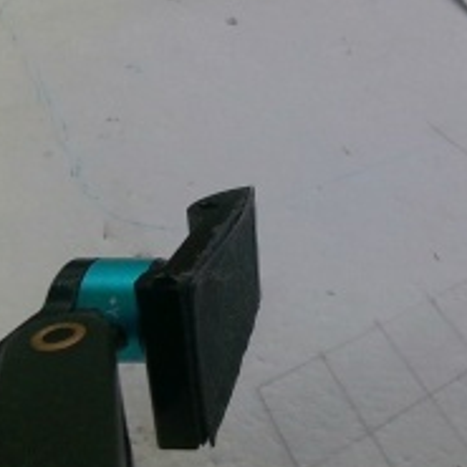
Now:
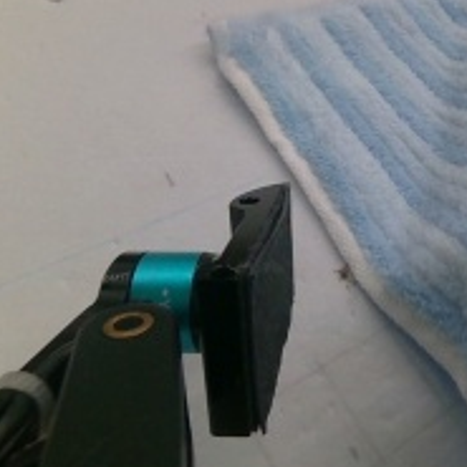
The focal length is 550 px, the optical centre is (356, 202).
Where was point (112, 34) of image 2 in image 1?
[279, 49]
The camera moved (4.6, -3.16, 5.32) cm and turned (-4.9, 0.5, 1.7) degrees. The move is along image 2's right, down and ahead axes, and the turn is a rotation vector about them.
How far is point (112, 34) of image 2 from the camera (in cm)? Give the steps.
In image 1: (279, 49)
Lens distortion: small
With the camera's turn undone = (279, 49) rotated by (4.9, -0.5, -1.7) degrees = (267, -1)
Shift in x = 267 - 112 = 155 px
Pixels from centre = 267 - 356 = -89 px
Depth = (focal length * move right - pixels from centre * move ahead) / shift = (550 * 4.6 - (-89) * 5.32) / 155 = (2530 - (-473.48)) / 155 = 3003.48 / 155 = 19.4 cm
